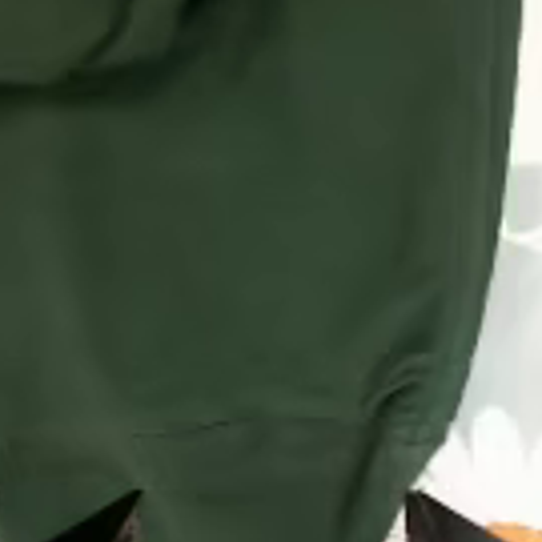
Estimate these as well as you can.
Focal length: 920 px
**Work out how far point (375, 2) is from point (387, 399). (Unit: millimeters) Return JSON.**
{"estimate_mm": 116}

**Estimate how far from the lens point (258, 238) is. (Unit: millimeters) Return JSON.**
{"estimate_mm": 270}

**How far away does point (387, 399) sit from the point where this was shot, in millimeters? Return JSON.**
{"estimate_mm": 279}

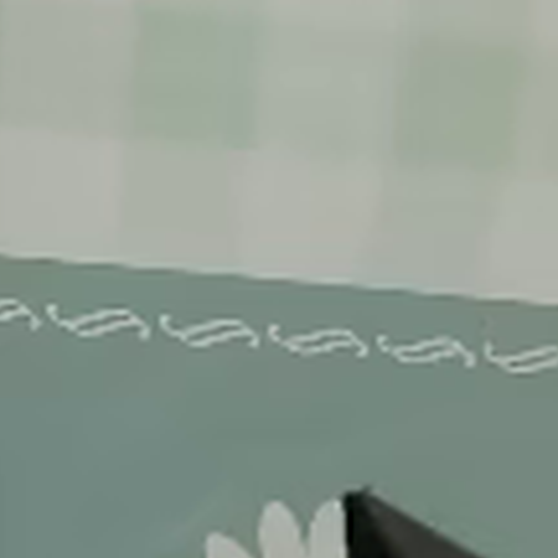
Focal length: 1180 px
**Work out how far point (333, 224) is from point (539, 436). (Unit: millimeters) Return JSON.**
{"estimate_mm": 104}

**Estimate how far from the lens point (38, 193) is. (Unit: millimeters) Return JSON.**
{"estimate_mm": 371}

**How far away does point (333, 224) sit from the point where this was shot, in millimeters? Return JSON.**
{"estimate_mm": 388}

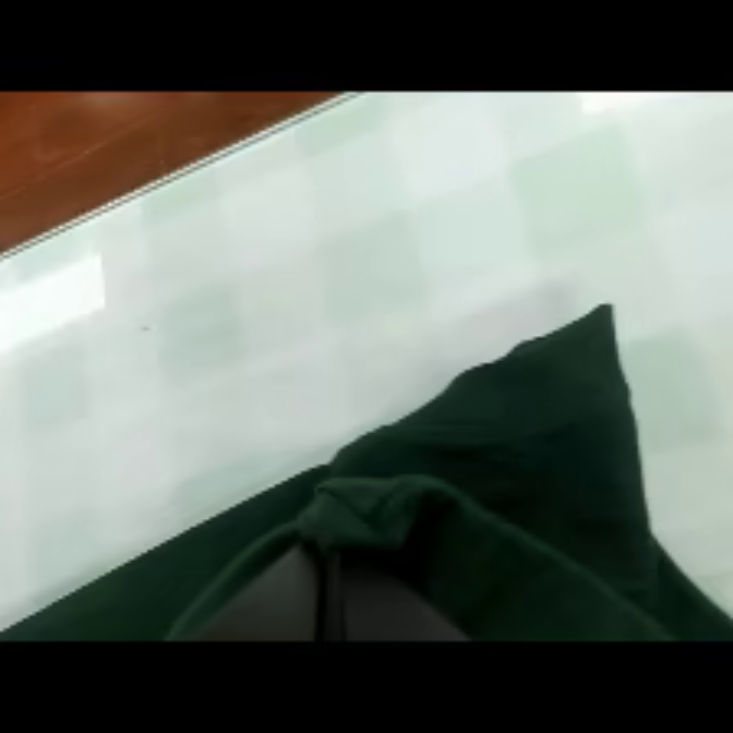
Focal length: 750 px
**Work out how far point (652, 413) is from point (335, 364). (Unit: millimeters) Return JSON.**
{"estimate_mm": 116}

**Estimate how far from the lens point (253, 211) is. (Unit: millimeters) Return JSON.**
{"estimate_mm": 328}

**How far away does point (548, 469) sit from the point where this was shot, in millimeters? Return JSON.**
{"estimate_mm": 257}

